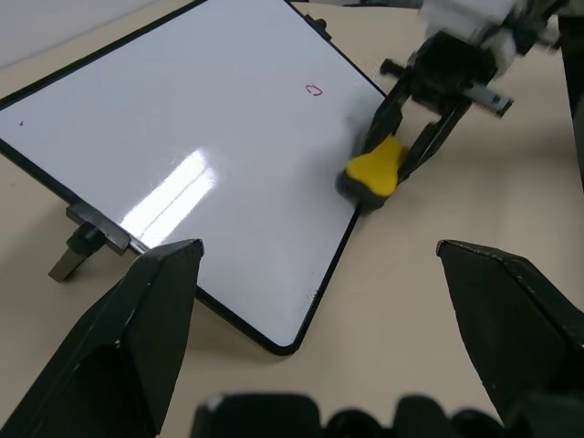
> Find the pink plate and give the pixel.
Pink plate not found.
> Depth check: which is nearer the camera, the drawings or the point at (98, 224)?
The point at (98, 224).
